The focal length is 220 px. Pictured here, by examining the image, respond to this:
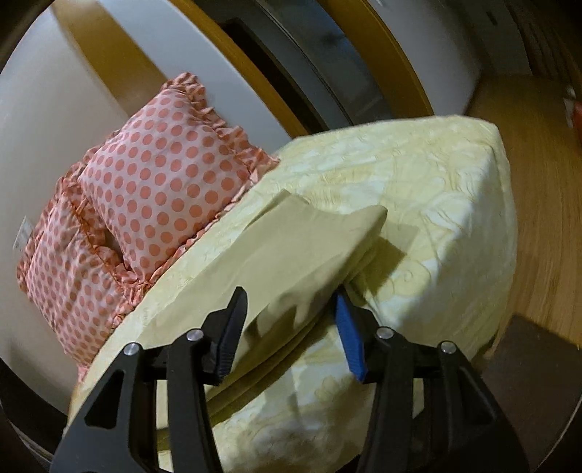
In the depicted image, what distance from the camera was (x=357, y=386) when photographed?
3.27 inches

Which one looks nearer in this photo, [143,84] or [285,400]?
[285,400]

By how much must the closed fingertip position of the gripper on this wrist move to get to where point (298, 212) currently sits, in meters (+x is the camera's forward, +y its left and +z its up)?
(0.071, -0.006, 0.060)

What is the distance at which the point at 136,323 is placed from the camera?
31.3 centimetres

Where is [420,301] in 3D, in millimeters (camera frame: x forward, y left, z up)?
(95, -64, -31)

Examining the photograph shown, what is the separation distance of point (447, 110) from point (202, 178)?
167.8 centimetres

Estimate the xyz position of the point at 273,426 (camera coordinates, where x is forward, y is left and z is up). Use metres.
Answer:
(0.083, 0.009, -0.095)

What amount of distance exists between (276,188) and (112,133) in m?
0.536

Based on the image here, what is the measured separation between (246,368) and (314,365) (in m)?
0.037

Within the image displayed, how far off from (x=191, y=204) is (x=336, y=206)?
0.324 metres

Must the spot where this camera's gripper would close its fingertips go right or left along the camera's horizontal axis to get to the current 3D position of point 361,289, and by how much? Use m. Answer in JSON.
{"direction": "right", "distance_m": 0.038}

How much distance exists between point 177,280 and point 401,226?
31.2 centimetres

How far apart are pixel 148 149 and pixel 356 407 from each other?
1.718ft

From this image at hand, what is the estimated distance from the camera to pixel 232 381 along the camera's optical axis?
0.103 m

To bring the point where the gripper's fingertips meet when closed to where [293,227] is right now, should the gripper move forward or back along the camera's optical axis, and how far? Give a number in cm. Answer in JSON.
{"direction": "forward", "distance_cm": 5.7}

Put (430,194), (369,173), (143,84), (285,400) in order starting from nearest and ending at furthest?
(285,400), (430,194), (369,173), (143,84)

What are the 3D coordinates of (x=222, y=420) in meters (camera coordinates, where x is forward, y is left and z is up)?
(0.098, 0.042, -0.110)

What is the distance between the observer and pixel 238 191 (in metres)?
0.436

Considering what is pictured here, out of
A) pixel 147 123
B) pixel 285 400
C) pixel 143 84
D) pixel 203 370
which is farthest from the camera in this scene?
pixel 143 84

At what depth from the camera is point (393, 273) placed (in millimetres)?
113

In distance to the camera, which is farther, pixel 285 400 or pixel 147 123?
pixel 147 123

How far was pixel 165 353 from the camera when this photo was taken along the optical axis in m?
0.067

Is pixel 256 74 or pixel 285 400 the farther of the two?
pixel 256 74

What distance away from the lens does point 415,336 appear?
0.086 meters

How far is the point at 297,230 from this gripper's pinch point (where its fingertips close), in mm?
68

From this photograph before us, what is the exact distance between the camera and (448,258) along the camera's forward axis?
0.100 metres

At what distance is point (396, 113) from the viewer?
122.2 cm
